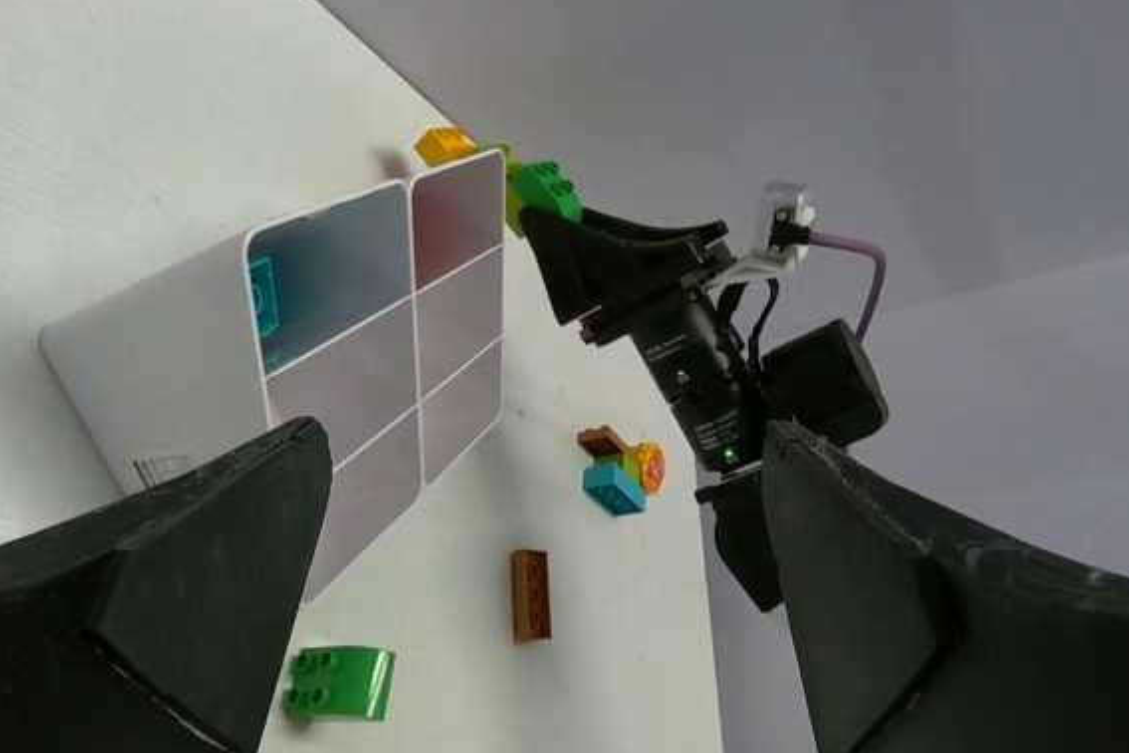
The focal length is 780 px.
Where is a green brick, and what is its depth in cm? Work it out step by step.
Position in the image: (339, 680)
Edge pixels: (294, 681), (391, 683)
Apparent span = √((391 - 294)² + (683 - 681)²) = 97 px
Actual span ≈ 4.9 cm
Depth = focal length × actual span / apparent span = 780 × 4.9 / 97 = 39.4 cm
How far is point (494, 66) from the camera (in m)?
0.584
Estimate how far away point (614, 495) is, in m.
0.699
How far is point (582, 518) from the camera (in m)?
0.681
